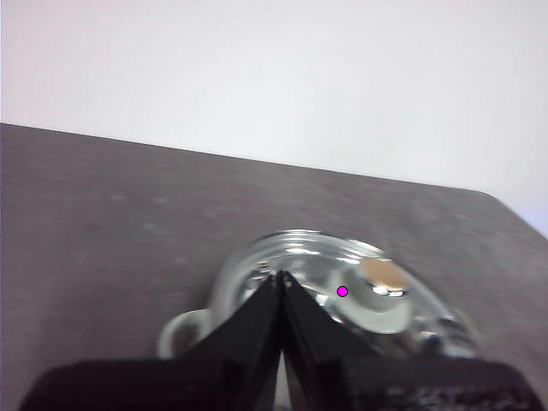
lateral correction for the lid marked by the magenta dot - Right by 0.049 m
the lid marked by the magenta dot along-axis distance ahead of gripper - 0.149 m
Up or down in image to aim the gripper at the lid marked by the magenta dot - Down
